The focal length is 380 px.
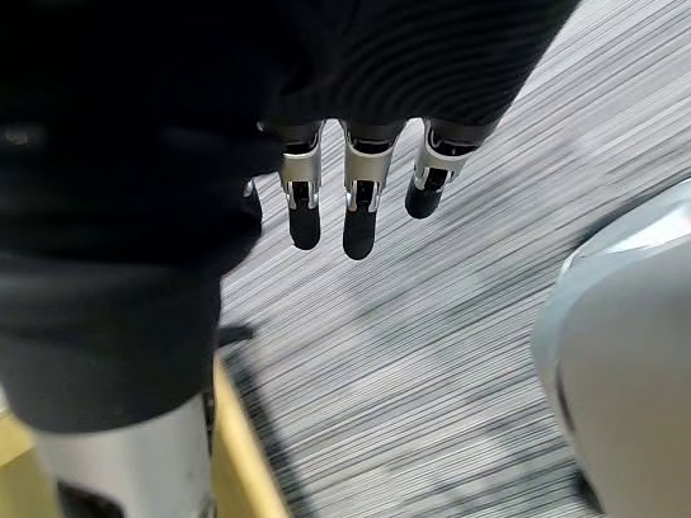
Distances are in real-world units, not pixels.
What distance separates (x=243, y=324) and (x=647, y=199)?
56.3 cm

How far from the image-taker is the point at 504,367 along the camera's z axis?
1.590ft

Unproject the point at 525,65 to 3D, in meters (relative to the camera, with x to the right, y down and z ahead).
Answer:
(0.035, -0.037, 0.075)

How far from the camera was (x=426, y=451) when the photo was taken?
510 mm

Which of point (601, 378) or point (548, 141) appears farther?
point (548, 141)

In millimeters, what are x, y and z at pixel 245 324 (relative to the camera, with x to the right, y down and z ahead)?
(-163, 106, 610)

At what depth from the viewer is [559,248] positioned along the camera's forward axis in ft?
1.54

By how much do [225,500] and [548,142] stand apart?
0.61m

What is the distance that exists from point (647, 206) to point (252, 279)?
20.73 inches

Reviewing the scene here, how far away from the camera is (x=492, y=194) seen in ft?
1.64

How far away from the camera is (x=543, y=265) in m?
0.48

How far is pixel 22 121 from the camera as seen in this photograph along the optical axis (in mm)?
36

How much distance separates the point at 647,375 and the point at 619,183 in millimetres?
409

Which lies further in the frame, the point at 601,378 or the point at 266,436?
the point at 266,436

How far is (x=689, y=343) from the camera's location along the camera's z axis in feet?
0.40

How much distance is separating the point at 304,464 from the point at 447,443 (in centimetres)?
21.7

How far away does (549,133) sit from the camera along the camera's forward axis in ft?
1.58

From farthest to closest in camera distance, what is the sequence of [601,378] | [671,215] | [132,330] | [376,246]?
[376,246] → [671,215] → [601,378] → [132,330]

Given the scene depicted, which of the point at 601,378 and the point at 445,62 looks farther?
the point at 601,378

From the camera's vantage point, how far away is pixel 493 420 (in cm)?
48.5

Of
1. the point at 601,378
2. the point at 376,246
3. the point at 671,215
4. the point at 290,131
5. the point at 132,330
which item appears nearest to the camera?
the point at 132,330

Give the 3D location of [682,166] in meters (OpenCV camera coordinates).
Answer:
(0.375, -0.103, 0.437)

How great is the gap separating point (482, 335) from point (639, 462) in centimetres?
37.1
